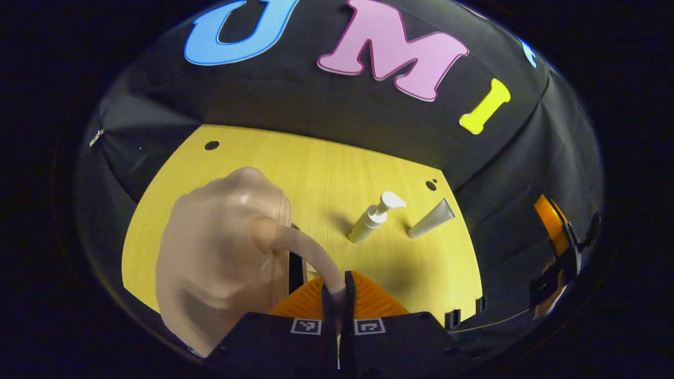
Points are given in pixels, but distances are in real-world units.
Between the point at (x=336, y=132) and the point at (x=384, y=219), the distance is 35cm.
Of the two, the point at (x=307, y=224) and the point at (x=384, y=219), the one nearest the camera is the point at (x=384, y=219).
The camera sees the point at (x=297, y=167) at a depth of 51cm.
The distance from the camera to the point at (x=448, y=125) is 49cm.
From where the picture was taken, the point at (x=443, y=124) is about 48cm away.
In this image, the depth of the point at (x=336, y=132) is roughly 54cm.
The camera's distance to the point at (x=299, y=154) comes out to 54cm.
